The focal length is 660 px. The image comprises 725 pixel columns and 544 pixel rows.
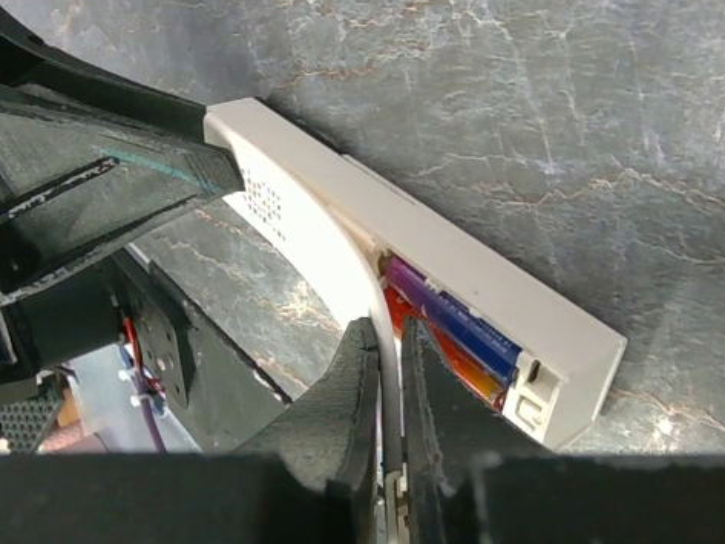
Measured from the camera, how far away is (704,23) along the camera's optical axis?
10.7 centimetres

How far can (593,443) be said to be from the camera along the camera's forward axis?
0.16 meters

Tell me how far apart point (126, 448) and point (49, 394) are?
0.22 m

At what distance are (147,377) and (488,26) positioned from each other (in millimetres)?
383

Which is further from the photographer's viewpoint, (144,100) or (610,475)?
(144,100)

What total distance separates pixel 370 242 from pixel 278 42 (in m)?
0.09

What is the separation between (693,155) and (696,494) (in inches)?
3.94

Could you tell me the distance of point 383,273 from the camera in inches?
6.58

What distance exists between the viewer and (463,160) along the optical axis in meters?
0.16

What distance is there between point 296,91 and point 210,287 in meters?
0.15

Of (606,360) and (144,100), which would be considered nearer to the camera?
(606,360)

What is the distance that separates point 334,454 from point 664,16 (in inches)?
3.67

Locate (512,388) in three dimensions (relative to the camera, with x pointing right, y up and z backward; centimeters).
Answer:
(3.2, -2.5, -14.1)

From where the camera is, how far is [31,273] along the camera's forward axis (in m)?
0.21

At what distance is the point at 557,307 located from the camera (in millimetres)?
146

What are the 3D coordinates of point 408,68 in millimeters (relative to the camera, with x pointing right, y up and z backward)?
(12, 52, -168)

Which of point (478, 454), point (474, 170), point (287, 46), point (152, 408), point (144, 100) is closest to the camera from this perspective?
point (478, 454)

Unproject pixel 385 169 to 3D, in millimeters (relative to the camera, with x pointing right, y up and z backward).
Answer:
(7, 30, -190)

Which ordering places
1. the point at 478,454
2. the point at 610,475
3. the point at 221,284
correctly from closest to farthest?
the point at 610,475 → the point at 478,454 → the point at 221,284

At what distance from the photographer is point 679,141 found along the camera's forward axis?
0.12 metres

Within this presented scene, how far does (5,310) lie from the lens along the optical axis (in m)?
0.40

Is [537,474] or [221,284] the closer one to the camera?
[537,474]

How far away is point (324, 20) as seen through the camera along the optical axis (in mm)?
189
